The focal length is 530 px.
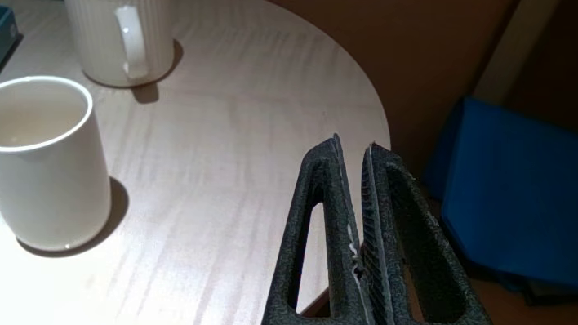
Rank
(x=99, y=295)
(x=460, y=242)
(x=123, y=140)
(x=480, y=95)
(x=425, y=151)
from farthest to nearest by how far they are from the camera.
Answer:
(x=425, y=151) → (x=480, y=95) → (x=460, y=242) → (x=123, y=140) → (x=99, y=295)

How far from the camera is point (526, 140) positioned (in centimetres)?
76.6

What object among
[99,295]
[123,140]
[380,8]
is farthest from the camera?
[380,8]

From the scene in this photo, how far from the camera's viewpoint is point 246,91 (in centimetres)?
53.9

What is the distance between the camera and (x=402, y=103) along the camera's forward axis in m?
0.898

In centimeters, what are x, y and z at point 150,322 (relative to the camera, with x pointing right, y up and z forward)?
(-8.8, -10.2, 33.6)

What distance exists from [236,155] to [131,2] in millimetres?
161

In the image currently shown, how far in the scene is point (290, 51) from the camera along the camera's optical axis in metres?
0.600

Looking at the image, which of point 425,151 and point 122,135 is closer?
point 122,135

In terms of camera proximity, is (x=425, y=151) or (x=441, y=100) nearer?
(x=441, y=100)

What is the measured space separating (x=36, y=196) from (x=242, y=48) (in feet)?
1.079

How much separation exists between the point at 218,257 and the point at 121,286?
0.067 meters

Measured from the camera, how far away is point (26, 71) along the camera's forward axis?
0.535 metres

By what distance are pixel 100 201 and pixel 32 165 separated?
0.214 feet

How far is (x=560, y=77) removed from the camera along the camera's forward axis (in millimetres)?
776

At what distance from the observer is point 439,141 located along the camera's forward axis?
2.797ft

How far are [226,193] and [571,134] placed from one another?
24.04 inches

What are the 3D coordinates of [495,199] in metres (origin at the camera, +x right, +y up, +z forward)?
(0.293, -0.053, 0.727)

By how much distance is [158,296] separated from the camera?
351 millimetres

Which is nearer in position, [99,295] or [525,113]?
[99,295]

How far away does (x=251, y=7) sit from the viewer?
0.678 meters

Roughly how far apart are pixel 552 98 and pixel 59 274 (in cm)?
73.9

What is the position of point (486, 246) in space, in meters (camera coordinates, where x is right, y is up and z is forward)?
(0.274, -0.116, 0.709)
